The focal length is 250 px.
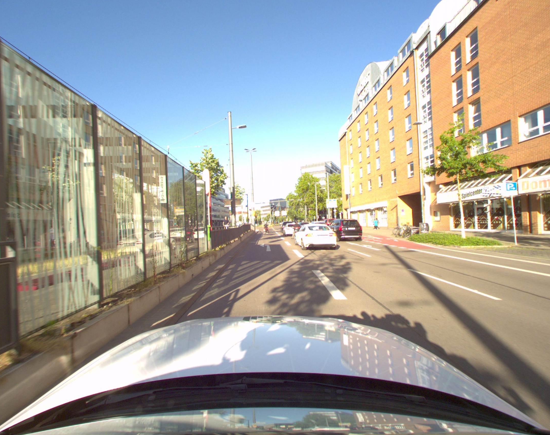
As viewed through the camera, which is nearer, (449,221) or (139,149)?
(139,149)

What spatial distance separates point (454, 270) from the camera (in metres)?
7.82

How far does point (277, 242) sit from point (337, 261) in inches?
402

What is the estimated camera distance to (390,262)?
941 cm

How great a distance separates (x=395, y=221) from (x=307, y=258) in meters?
27.9

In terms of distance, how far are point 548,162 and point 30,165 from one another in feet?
80.9

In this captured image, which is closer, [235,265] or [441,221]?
[235,265]

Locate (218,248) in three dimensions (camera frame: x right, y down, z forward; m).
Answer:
(-2.47, 1.31, 10.51)

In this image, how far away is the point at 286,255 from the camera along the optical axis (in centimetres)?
1145

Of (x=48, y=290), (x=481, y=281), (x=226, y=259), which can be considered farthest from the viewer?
(x=226, y=259)

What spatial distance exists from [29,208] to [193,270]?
14.6 ft

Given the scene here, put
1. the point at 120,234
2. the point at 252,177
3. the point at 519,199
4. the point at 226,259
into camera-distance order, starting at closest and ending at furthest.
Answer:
the point at 120,234, the point at 226,259, the point at 519,199, the point at 252,177

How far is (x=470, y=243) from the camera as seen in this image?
14.3 metres

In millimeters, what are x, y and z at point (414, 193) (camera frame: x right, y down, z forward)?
(17109, -2898, 31849)

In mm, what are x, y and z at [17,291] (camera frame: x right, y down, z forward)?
(-2180, 616, 1949)

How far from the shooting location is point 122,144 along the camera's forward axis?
154 inches

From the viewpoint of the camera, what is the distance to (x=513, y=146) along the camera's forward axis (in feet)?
60.1

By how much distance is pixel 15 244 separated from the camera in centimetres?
198

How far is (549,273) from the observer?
7413mm

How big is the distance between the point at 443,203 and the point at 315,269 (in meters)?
24.0

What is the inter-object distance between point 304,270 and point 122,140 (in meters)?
5.94

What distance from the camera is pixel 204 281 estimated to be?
19.7 feet

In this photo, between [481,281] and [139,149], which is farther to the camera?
[481,281]
